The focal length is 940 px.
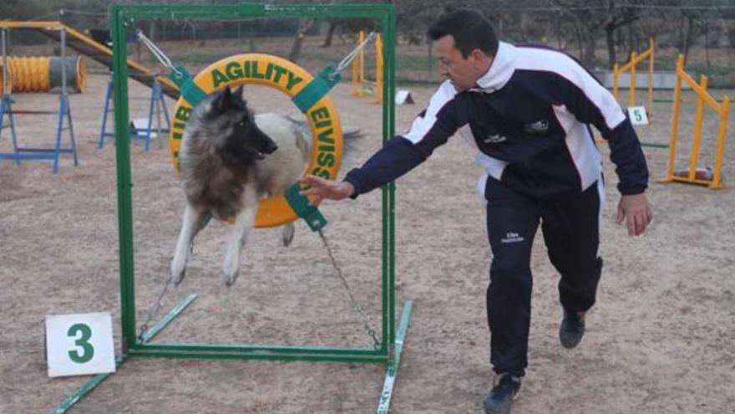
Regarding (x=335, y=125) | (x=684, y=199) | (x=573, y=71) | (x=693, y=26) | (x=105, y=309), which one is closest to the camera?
(x=573, y=71)

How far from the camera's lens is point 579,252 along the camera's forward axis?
4.28 metres

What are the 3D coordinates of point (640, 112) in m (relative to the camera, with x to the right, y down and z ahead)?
(4.60, -1.59, 15.87)

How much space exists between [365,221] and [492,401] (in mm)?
4366

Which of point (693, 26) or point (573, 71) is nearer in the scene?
point (573, 71)

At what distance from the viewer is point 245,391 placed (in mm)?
4402

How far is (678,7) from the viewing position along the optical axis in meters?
23.0

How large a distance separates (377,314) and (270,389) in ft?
4.48

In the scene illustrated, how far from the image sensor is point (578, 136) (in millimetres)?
4008

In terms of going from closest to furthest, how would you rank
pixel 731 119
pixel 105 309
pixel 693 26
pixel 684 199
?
1. pixel 105 309
2. pixel 684 199
3. pixel 731 119
4. pixel 693 26

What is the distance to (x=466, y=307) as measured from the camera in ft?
19.1

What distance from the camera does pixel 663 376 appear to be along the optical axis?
460 cm

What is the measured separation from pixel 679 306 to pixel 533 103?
255 cm

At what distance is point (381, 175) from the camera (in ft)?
13.2

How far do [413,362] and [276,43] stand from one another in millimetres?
23995

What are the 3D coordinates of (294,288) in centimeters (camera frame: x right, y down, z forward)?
(-48, 54, 621)

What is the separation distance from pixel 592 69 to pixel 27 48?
1718cm

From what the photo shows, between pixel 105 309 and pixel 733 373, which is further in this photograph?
pixel 105 309

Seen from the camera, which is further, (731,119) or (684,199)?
(731,119)

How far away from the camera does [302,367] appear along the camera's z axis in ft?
15.5

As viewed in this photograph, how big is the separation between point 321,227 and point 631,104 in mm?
13548

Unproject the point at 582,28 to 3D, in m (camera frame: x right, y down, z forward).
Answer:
(6.13, -5.09, 26.80)

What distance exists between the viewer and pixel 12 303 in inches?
228
